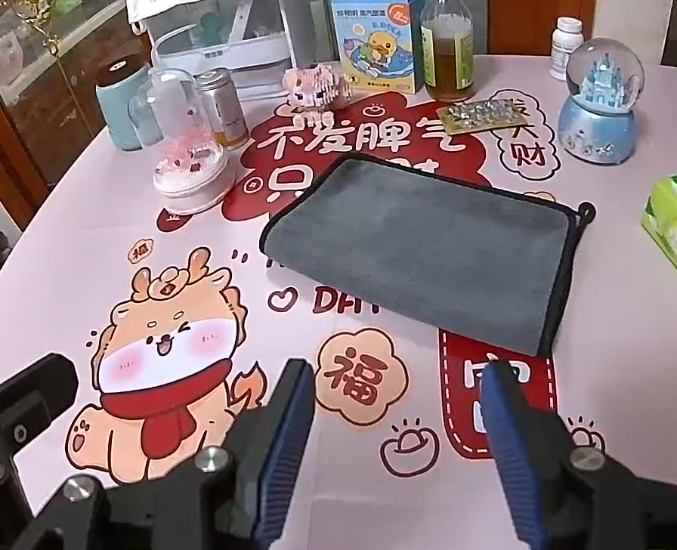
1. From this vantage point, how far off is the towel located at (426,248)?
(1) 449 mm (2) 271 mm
1
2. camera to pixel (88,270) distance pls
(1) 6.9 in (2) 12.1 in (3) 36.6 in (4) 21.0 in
4
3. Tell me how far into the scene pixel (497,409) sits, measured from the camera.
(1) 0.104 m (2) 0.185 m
1
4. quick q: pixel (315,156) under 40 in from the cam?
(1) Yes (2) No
1
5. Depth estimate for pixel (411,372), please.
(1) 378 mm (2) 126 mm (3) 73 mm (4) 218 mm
1
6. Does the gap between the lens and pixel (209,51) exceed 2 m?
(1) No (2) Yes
1
